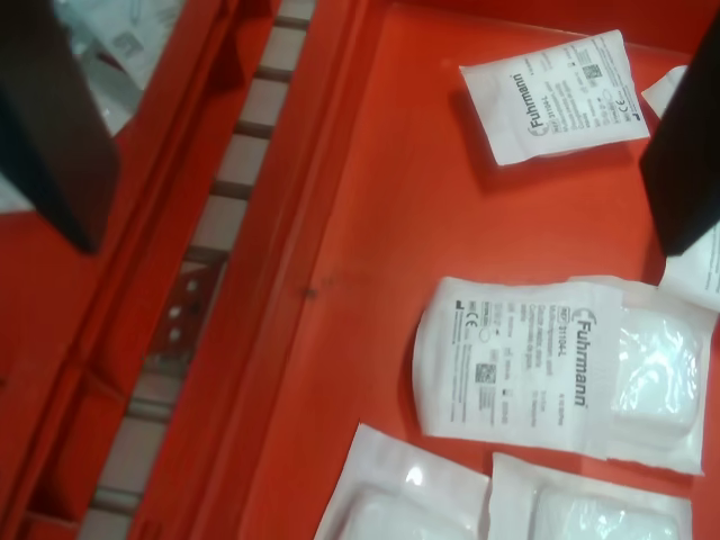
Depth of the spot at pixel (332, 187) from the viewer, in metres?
0.346
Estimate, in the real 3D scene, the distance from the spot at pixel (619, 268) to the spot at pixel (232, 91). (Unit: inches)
8.8
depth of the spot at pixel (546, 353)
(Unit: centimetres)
28.5
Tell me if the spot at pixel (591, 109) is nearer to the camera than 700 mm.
yes
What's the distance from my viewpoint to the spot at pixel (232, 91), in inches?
14.8
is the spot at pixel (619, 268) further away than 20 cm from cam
yes
